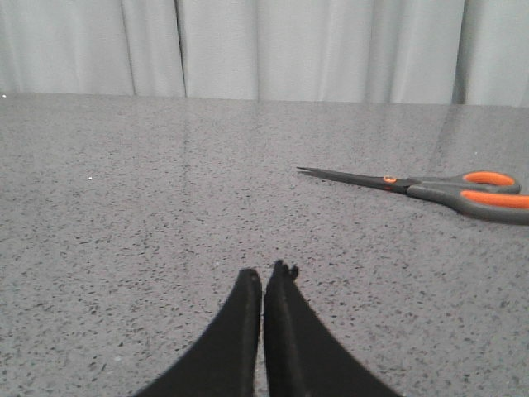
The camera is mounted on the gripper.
[INFO] the scissors at (483, 194) left-right relation to gripper: right
[INFO] the scissors at (483, 194) observed depth: 31.9 cm
